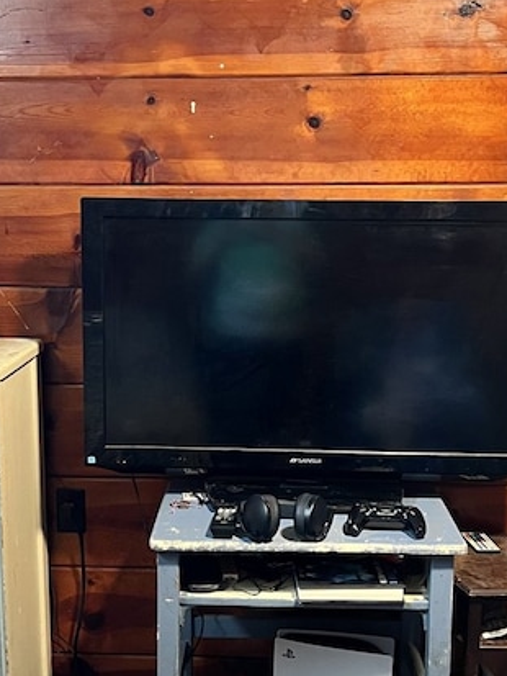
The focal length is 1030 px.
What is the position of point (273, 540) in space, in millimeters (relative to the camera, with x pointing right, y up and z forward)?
(39, -392, 1966)

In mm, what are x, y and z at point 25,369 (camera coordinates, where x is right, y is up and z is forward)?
(-495, -68, 2212)

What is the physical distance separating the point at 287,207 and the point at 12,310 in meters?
0.72

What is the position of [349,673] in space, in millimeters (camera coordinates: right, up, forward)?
(202, -708, 2134)

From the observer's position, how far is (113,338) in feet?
7.04

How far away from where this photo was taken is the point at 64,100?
2.32 metres

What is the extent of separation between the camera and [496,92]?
2278mm

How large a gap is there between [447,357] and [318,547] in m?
0.49

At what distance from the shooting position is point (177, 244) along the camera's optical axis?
2.12 meters

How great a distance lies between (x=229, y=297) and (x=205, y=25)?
0.62 metres

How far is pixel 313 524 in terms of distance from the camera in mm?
1951

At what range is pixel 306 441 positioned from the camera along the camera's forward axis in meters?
2.16

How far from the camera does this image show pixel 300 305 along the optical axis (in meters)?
2.13

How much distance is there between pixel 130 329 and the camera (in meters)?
2.14

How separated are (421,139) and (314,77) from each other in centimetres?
27

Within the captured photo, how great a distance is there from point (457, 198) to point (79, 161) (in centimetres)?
85

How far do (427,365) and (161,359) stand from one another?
55 centimetres

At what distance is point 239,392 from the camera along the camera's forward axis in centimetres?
216
